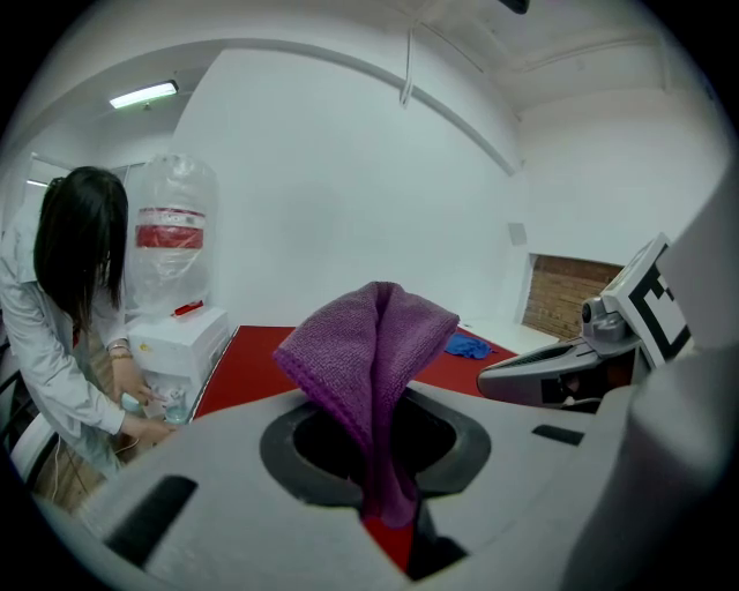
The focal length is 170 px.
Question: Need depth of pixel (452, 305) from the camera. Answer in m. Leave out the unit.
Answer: 1.134

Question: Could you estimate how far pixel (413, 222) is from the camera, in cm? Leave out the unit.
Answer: 86.1

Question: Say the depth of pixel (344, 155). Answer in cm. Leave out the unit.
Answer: 64.0

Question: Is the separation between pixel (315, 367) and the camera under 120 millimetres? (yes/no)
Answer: yes

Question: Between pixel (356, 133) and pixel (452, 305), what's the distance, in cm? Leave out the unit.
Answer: 114.6

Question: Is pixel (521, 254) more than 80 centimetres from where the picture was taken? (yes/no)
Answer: yes

